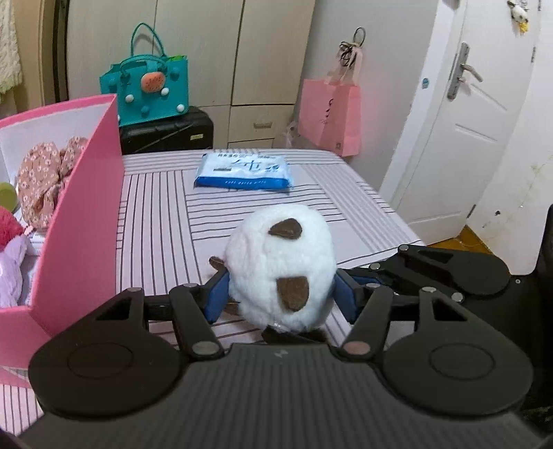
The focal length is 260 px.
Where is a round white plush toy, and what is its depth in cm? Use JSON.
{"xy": [279, 256], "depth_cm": 14.1}
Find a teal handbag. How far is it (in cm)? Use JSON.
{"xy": [150, 85], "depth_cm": 65.9}
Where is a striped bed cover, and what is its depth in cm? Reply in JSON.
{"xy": [173, 223], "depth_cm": 25.2}
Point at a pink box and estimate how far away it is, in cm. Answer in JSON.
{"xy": [73, 279], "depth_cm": 9.7}
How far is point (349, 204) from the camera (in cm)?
34.1
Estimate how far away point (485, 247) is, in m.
1.25
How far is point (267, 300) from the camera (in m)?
0.14
